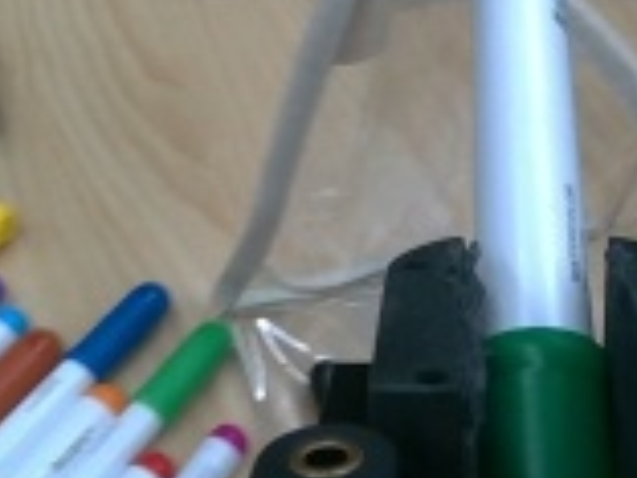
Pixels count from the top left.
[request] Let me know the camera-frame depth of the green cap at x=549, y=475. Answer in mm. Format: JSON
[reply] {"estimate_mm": 87}
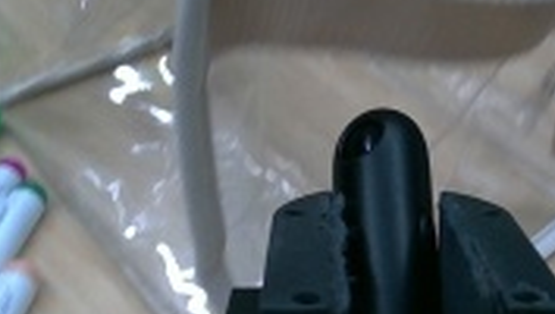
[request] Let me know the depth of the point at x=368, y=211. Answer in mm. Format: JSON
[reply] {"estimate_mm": 97}
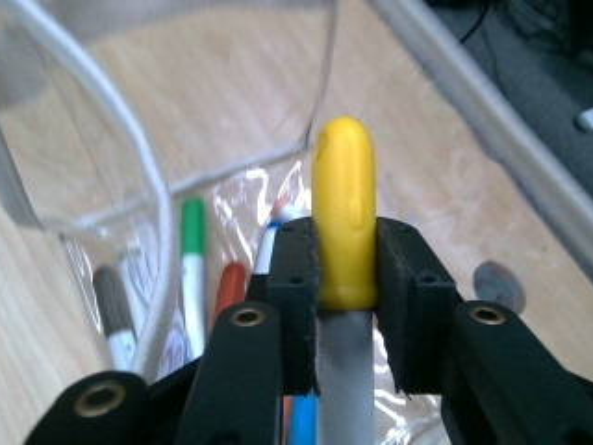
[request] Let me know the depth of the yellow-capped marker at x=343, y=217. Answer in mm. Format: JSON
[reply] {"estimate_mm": 99}
